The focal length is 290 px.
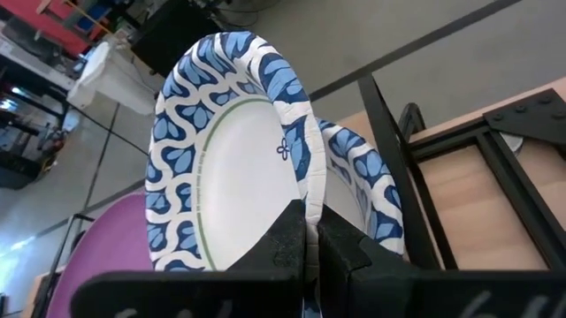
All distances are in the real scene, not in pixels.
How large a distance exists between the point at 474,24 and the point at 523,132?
135.4 cm

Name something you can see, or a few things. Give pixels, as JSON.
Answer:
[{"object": "like plate", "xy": [367, 191]}]

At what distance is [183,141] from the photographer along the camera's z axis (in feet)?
0.62

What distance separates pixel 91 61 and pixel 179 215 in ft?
10.36

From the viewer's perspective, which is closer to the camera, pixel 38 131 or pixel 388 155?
pixel 388 155

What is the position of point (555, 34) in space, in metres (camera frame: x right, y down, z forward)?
(1.045, -0.480, 1.084)

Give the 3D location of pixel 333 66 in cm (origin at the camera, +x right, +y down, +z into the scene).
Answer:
(31.2, -55.7, 168.7)

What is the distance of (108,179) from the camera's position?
2.74 metres

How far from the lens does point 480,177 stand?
29.8 centimetres

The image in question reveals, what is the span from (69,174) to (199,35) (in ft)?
8.09

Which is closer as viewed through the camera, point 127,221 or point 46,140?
point 127,221

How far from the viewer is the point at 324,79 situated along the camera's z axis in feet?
5.52

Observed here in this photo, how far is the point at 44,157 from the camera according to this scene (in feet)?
13.30

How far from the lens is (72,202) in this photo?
2.94 metres

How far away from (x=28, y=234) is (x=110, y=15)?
259.1 cm

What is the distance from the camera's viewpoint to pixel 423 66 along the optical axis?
1350mm

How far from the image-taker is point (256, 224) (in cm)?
16.6

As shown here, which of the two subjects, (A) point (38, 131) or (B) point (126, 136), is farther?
(A) point (38, 131)
